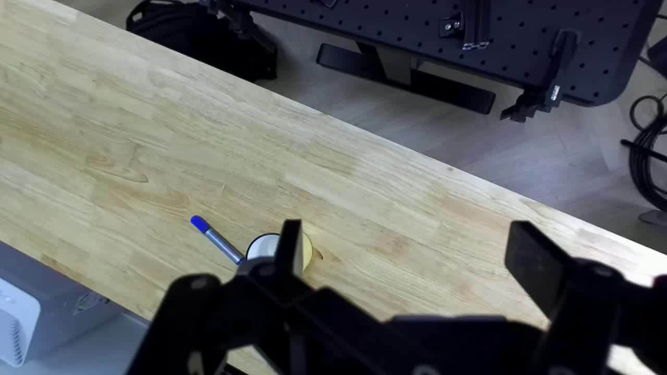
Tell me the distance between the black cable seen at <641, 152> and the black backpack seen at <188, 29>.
It comes to 1371 millimeters.
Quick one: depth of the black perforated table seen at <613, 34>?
Roughly 500 millimeters.
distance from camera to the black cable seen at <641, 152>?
1176 millimeters, roughly.
